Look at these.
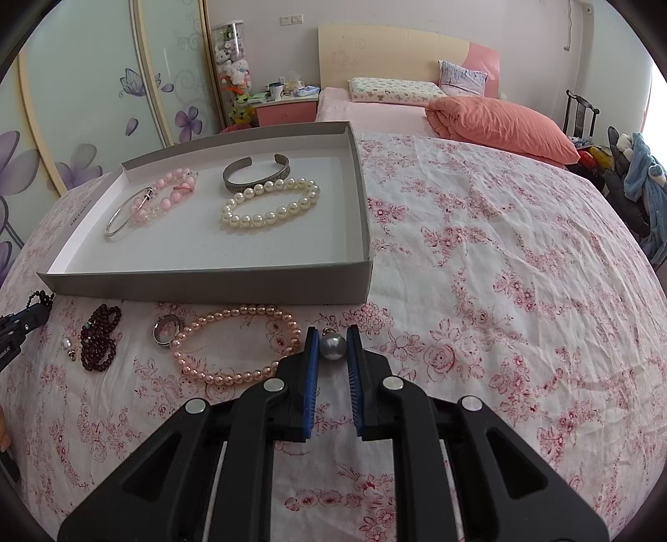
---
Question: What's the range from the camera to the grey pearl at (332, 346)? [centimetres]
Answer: 11.5 cm

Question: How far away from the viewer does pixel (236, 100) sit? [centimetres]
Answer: 156.8 cm

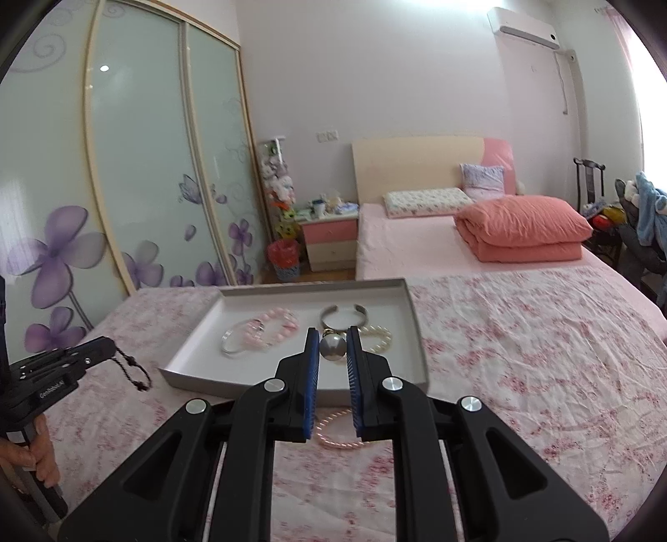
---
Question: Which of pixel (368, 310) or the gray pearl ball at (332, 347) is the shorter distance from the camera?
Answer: the gray pearl ball at (332, 347)

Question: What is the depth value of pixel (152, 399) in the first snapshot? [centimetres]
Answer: 10.4 cm

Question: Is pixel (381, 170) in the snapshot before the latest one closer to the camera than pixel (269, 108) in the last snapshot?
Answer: yes

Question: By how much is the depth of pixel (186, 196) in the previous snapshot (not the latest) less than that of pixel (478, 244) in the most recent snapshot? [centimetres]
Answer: 85.4 cm

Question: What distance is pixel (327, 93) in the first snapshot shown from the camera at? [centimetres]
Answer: 149.2 cm

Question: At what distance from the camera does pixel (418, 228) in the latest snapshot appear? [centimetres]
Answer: 152.4 cm

